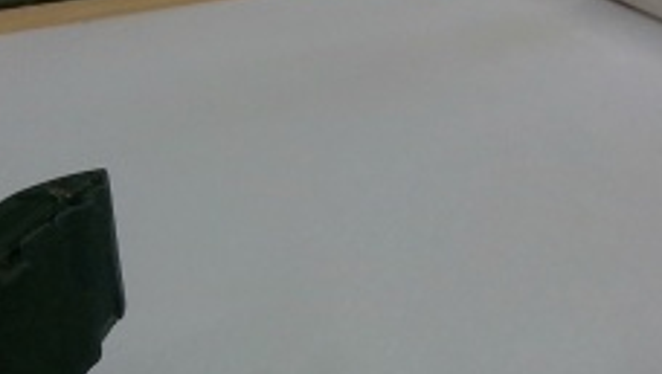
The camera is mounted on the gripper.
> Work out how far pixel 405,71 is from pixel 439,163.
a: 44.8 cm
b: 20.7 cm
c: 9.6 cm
c
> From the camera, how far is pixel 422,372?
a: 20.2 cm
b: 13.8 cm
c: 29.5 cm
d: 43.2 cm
a
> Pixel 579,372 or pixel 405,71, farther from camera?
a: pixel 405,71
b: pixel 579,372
a
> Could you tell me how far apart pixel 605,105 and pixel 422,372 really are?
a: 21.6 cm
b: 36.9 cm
a
